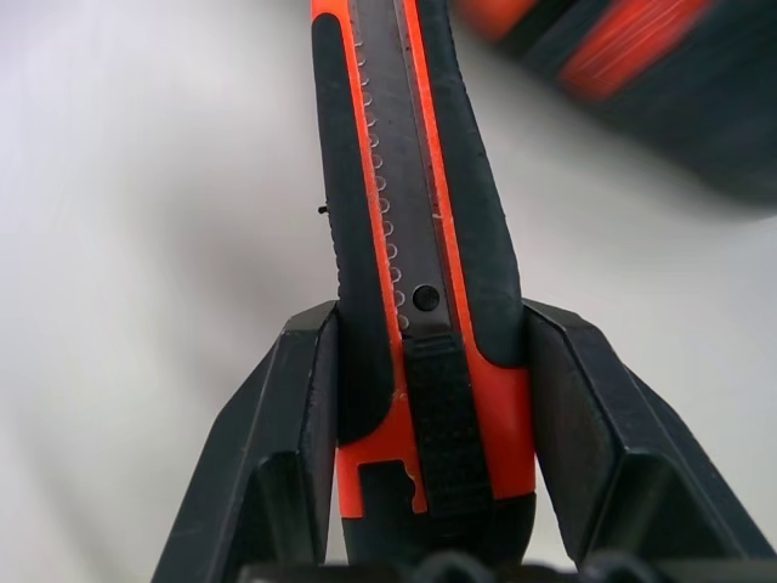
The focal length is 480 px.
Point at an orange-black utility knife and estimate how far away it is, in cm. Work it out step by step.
Pixel: (435, 452)
Edge pixels: (340, 284), (517, 274)
Span in the image = √((517 − 340)² + (284 − 274)²) = 177 px
Actual span ≈ 3.2 cm
Depth = focal length × actual span / span in the image = 480 × 3.2 / 177 = 8.7 cm
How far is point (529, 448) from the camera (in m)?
0.083
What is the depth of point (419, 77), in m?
0.097
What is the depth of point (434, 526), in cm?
8.1
